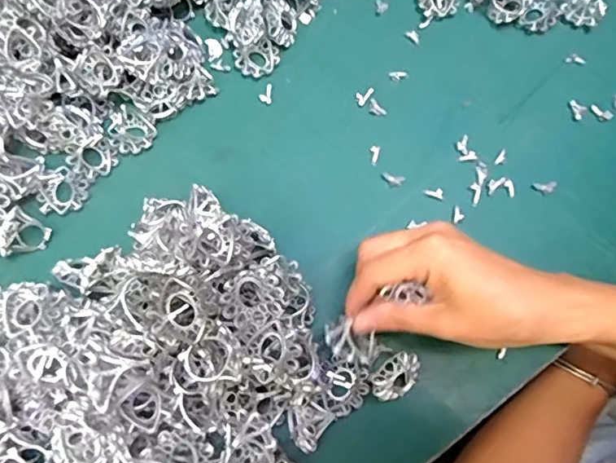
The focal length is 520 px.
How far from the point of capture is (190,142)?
38.3cm

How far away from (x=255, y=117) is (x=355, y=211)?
0.341 feet

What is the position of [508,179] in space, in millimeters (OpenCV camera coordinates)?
(145, -37, 373)

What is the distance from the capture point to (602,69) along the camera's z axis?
403 millimetres

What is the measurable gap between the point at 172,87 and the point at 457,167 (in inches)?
8.45

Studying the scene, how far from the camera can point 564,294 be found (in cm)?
27.8

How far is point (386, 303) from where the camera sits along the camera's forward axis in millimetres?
304

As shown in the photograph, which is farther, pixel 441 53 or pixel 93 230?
pixel 441 53

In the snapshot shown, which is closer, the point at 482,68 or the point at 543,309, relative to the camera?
the point at 543,309

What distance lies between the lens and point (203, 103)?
393 millimetres

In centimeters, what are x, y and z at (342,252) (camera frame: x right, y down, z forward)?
(2.4, 1.4, 36.4)

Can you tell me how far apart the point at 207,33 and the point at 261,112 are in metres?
0.090

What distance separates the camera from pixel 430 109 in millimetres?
396

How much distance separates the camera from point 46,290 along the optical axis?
31.6 cm

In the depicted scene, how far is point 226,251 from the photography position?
0.293 metres

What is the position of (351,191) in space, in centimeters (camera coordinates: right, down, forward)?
(3.1, -2.9, 37.6)

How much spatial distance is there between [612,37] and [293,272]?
32.4 centimetres

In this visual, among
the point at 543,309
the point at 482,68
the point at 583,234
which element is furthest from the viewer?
the point at 482,68

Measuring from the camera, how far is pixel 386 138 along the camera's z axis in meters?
0.385

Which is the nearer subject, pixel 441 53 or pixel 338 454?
pixel 338 454

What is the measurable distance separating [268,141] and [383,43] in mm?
126

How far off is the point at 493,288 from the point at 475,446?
13.6 cm

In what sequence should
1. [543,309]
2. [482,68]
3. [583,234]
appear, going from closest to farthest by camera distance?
[543,309], [583,234], [482,68]
